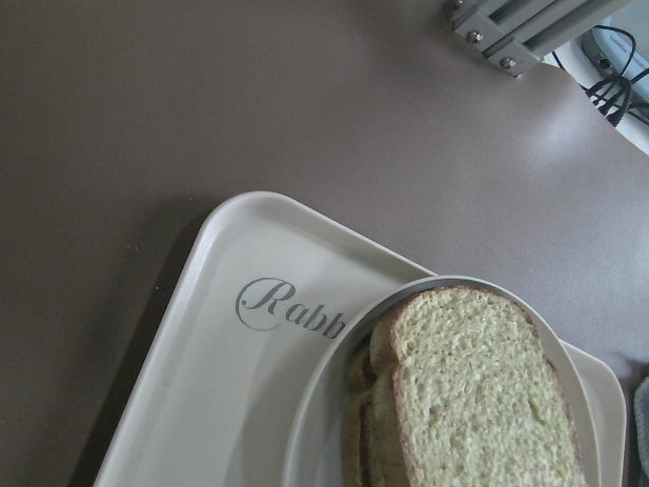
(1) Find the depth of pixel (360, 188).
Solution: Around 34.4 cm
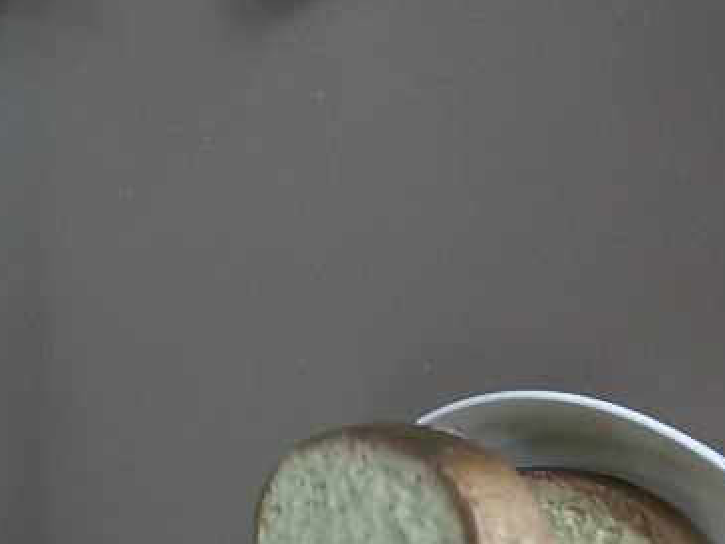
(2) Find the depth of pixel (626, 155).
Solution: Around 23.6 cm
